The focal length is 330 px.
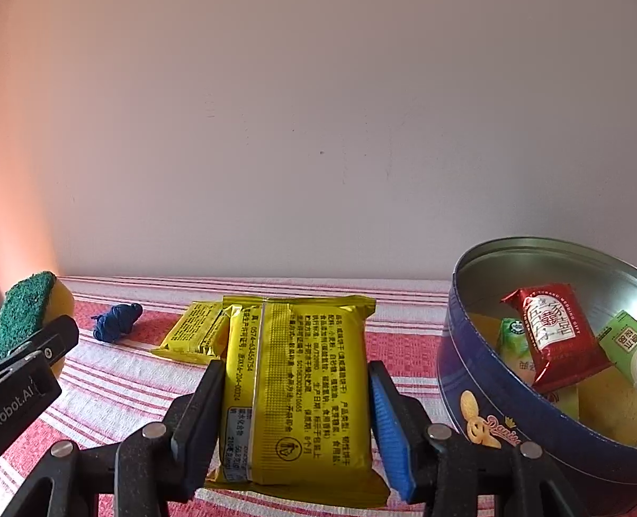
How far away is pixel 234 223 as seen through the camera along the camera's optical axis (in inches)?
14.12

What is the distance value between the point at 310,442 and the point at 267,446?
13 mm

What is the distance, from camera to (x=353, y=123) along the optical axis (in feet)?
0.975

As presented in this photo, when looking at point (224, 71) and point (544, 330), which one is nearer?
point (544, 330)

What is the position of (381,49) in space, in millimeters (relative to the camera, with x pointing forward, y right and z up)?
(261, 63, 200)

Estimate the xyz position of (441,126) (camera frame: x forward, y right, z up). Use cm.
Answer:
(28.4, 12.0, 12.9)

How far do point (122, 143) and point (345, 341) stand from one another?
0.376m

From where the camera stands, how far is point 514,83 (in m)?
0.248

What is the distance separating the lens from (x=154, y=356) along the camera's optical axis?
24.5cm

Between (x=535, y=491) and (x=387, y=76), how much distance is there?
0.318m

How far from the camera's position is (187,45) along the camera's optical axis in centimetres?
27.9

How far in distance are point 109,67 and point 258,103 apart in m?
0.210

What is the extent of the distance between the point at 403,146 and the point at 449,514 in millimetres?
305

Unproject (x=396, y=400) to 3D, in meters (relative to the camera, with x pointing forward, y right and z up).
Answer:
(0.088, 0.024, -0.041)

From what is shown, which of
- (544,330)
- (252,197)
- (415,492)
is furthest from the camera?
(252,197)

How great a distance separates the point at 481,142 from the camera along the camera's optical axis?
11.10 inches

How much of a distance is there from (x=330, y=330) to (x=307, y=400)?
2.7cm

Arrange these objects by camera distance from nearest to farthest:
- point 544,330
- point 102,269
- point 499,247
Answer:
point 544,330 → point 499,247 → point 102,269

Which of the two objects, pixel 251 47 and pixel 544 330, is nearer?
pixel 544 330

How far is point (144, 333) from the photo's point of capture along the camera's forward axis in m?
0.275

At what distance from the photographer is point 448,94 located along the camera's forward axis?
0.883ft

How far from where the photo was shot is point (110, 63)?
0.290 m

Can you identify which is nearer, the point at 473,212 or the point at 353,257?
the point at 473,212
